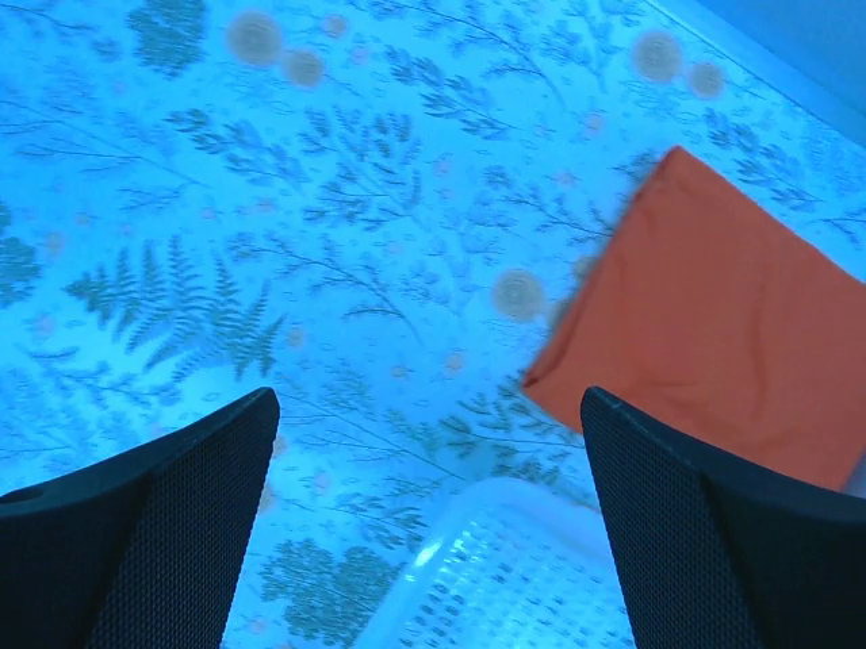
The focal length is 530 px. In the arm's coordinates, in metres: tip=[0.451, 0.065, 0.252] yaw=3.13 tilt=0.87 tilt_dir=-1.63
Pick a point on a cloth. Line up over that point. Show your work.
Cloth: pixel (711, 318)
Spot straight below the gripper: (416, 356)
Gap right in the image: about 0.206 m
Gap up in the image: about 0.027 m
Image right, in the arm's axes = (cos(yaw), sin(yaw)) = (cos(3.13), sin(3.13)) = (-1.000, 0.012)
Image up, in the arm's axes = (-sin(yaw), cos(yaw)) = (-0.012, -1.000)
Move = gap right * image right + gap up * image up = 0.206 * (-1.000, 0.012) + 0.027 * (-0.012, -1.000) = (-0.206, -0.025) m
Goal = tip + move = (0.451, 0.065) + (-0.206, -0.025) = (0.245, 0.040) m
Length of the move = sqrt((-0.206)^2 + (-0.025)^2) = 0.208 m
Lined up to begin with (within 0.02 m)? 0.208 >= 0.02, so no
